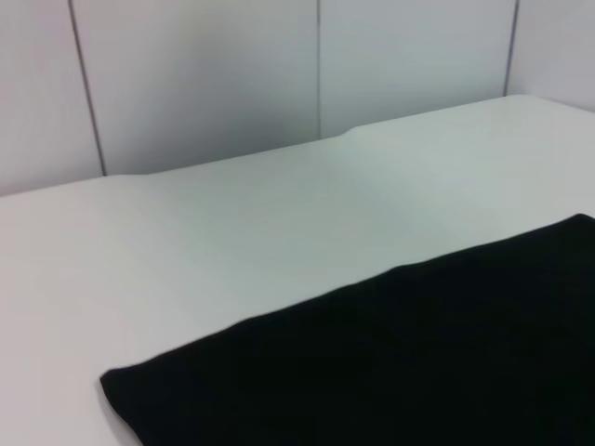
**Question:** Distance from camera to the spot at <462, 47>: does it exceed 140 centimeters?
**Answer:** no

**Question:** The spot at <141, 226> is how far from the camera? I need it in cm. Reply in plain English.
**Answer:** The camera is separated from the spot at <141, 226> by 63.7 centimeters.

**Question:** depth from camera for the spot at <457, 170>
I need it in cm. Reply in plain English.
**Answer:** Relative to the camera, the spot at <457, 170> sits at a depth of 76.5 centimeters.

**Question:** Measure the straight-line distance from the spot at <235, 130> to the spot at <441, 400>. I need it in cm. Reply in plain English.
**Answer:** Going straight from the spot at <235, 130> to the spot at <441, 400> covers 56.7 centimeters.

